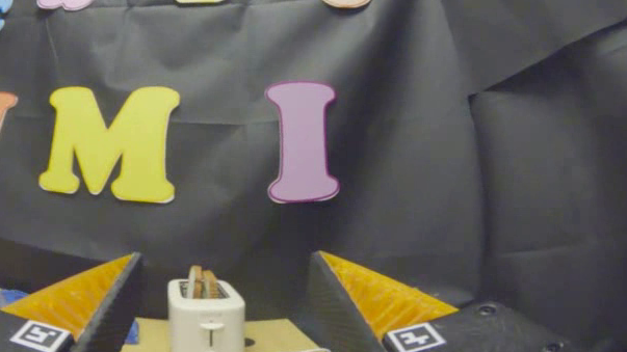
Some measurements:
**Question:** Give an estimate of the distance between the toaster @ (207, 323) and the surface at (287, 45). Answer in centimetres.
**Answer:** 74.8 cm

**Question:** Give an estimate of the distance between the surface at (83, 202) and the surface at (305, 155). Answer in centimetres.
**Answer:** 54.1 cm

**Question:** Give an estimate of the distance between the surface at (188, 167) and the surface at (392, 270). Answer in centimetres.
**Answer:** 56.0 cm

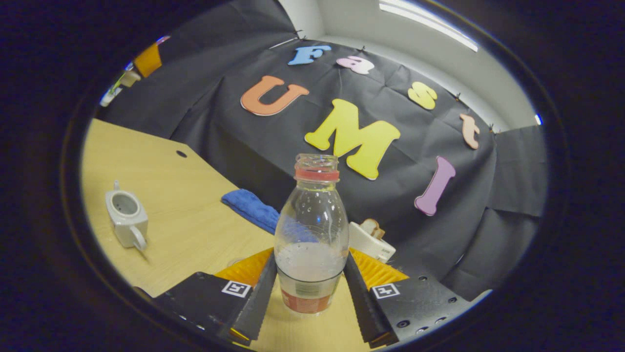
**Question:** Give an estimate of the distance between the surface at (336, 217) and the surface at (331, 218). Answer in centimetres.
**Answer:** 0.4 cm

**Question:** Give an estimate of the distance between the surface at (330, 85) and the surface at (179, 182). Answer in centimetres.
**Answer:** 87.6 cm

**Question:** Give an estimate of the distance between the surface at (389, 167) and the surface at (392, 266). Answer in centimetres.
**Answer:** 55.0 cm

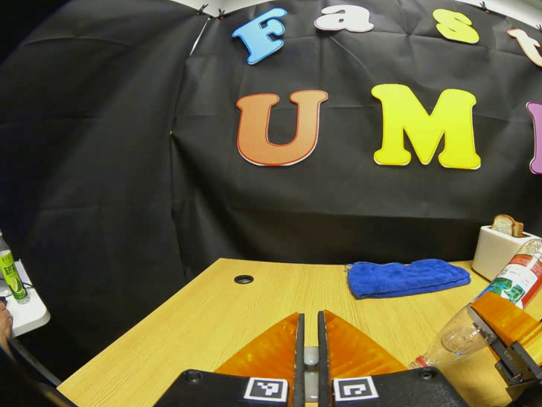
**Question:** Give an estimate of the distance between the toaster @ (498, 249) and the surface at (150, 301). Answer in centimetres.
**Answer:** 111.9 cm

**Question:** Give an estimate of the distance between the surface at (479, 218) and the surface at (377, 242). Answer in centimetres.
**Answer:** 34.2 cm

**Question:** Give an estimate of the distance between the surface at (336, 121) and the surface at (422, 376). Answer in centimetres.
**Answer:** 71.5 cm

